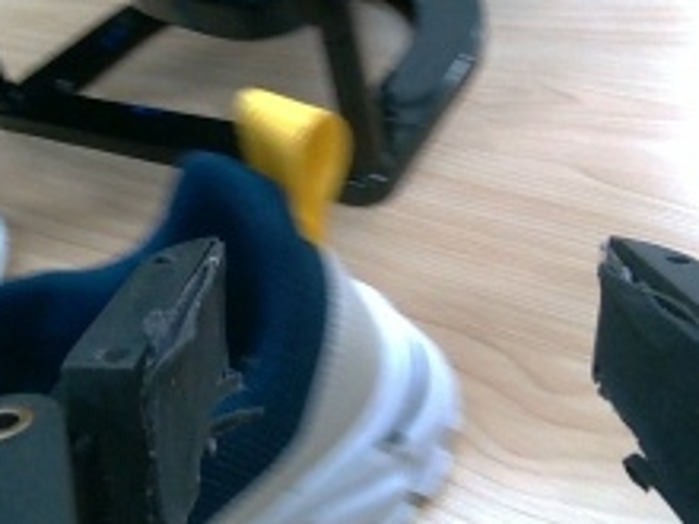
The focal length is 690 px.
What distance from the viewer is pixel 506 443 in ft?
0.695

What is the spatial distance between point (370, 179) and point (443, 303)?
0.225 ft

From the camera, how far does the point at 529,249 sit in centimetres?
26.6

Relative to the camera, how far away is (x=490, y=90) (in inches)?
13.51

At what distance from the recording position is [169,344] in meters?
0.078

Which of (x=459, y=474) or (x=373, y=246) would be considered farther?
(x=373, y=246)

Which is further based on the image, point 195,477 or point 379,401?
point 379,401

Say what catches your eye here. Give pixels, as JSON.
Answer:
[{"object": "navy sneaker", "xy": [236, 389]}]

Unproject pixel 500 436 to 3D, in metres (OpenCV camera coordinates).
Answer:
(0.046, 0.054, 0.213)

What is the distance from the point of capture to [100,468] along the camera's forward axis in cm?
7.1

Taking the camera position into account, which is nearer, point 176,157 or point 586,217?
point 586,217

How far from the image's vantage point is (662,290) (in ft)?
0.288

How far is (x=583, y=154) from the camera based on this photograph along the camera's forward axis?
0.298 meters

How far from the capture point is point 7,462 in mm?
62

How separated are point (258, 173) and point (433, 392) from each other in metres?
0.084

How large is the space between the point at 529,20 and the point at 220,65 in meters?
0.181

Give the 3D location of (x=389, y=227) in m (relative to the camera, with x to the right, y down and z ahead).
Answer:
(0.017, -0.015, 0.288)
